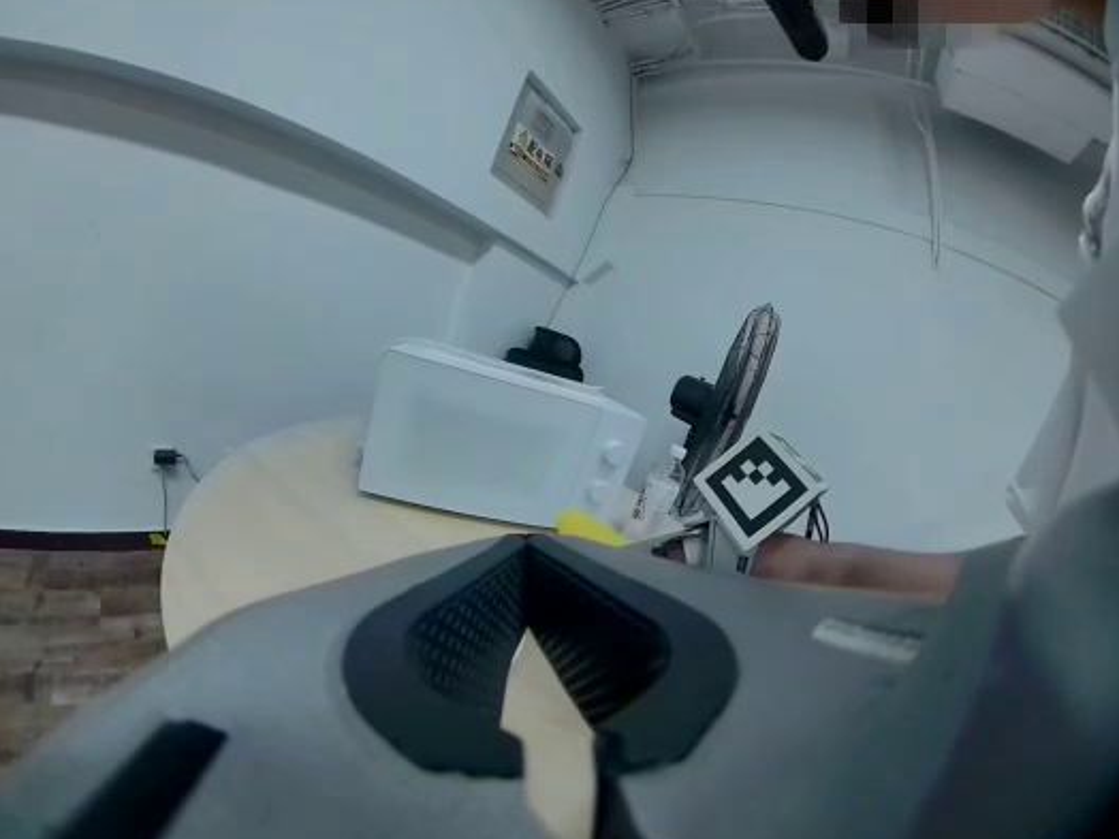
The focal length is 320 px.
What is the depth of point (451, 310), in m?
1.46
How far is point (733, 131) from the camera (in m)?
1.37
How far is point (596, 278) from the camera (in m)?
1.84
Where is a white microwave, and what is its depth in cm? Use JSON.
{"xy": [470, 434], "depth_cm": 50.9}
